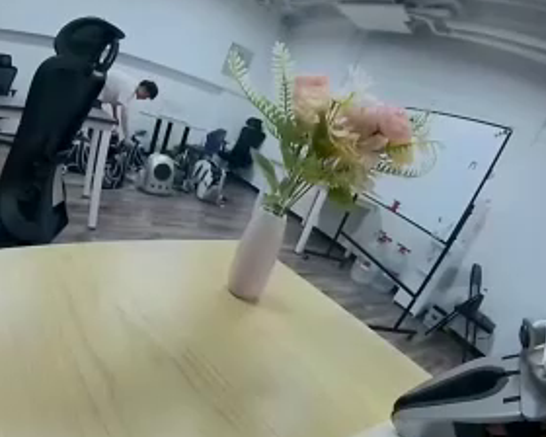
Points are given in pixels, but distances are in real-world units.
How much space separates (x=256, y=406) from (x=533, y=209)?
11.314ft

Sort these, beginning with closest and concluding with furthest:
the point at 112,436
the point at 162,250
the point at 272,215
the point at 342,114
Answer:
the point at 112,436 < the point at 342,114 < the point at 272,215 < the point at 162,250

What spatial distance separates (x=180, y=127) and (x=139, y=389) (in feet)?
16.728

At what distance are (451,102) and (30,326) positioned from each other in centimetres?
418.6

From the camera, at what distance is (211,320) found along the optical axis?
1.119 ft

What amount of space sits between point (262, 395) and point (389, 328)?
92.62 inches

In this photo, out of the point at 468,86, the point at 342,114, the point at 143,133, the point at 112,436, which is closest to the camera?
the point at 112,436

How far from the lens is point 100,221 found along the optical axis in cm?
233.7

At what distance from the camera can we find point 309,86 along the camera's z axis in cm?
31.8

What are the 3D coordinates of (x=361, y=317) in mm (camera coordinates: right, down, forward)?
(765, 821, 2368)

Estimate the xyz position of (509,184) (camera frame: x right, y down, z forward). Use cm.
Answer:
(243.4, -52.5, 267.6)

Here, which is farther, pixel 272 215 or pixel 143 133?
pixel 143 133

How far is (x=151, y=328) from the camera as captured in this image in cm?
29.4

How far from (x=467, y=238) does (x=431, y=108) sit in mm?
1715

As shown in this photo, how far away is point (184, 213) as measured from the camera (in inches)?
125.48

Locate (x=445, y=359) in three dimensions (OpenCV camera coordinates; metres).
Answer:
(1.576, 1.198, 2.184)

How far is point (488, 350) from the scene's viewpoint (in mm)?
2355

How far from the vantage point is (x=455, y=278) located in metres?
2.824

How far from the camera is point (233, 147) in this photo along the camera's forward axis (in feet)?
19.181

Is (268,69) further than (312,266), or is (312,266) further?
(268,69)

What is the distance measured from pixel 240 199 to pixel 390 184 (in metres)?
2.482

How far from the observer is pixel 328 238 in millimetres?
3929
